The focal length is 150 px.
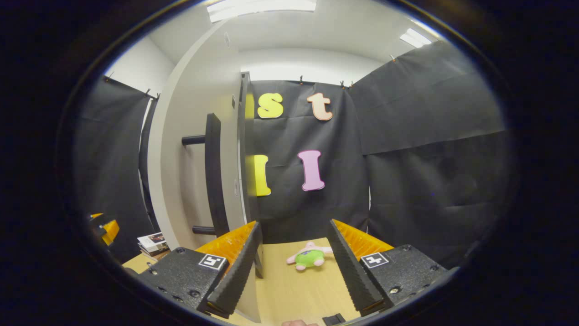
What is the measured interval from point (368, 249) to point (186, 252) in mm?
129

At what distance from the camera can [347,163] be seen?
95.4 cm

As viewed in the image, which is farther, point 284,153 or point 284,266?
point 284,153

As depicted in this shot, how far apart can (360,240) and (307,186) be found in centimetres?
84.0

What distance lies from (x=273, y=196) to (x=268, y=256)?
430 millimetres

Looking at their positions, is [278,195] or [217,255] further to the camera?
[278,195]

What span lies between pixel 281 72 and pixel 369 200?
1365 millimetres

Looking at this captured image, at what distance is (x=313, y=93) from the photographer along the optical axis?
102.2cm

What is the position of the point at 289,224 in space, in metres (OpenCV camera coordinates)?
(0.001, 0.465, 0.898)

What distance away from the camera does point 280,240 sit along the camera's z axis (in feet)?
2.87

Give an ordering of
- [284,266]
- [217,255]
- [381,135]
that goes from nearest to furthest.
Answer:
[217,255] → [284,266] → [381,135]

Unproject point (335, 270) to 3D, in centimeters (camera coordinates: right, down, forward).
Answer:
(19.8, 52.9, 44.5)

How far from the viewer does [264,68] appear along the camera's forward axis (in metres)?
1.03

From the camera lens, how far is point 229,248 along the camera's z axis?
88 mm

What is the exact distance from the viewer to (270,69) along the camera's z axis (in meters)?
1.02

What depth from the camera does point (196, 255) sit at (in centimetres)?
6.2

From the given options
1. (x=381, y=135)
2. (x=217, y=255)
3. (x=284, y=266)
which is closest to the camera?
(x=217, y=255)

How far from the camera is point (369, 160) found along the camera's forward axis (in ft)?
3.02

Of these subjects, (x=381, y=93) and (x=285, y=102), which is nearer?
(x=381, y=93)

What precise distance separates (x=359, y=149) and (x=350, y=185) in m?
0.30

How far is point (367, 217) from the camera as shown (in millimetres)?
915

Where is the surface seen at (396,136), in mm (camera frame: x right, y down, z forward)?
(645, -185, 699)

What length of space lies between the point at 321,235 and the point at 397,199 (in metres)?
0.60
